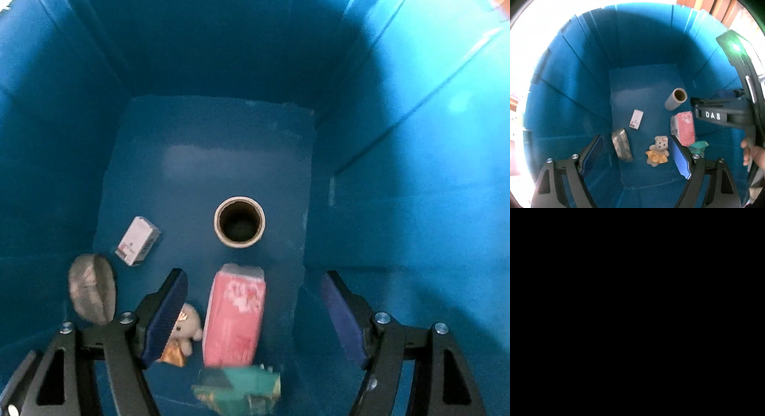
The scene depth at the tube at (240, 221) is 29.0 centimetres.
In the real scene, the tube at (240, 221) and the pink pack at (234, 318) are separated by 12.1 centimetres, point to point.
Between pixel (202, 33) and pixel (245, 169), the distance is 19.7 centimetres.
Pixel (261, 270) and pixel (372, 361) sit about 22.9 centimetres from each other.
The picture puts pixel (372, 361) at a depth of 5.2 centimetres.
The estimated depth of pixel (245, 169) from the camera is 32.0 centimetres.
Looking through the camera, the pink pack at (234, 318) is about 21.9 centimetres away.
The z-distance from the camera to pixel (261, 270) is 27.6 centimetres.
